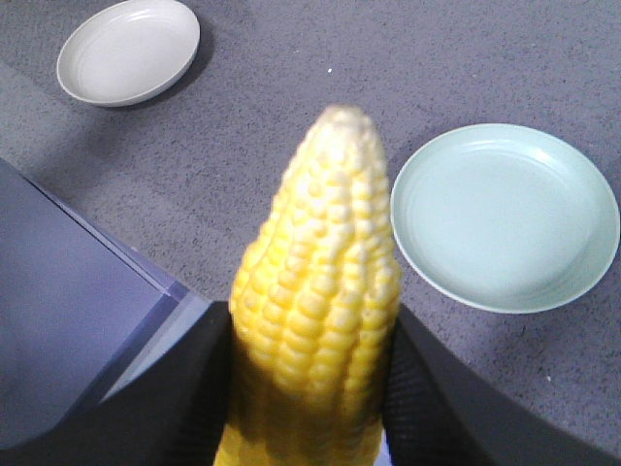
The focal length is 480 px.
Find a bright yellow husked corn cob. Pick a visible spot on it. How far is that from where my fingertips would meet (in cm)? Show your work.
Where the fingertips would meet: at (311, 336), depth: about 12.0 cm
Bright yellow husked corn cob: at (315, 295), depth: about 9.8 cm
Forward = object depth - fingertip depth = 9.8 - 12.0 = -2.2 cm
Right of the fingertips: about 0.1 cm
Down from the fingertips: about -1.4 cm
Straight-line distance = sqrt(forward^2 + right^2 + down^2) = sqrt((-2.2)^2 + 0.1^2 + (-1.4)^2) = 2.6 cm
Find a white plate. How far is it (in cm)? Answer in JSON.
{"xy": [506, 216], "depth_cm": 45.8}
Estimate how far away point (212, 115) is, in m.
0.59
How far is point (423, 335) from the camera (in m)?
0.10
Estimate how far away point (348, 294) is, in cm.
9.9
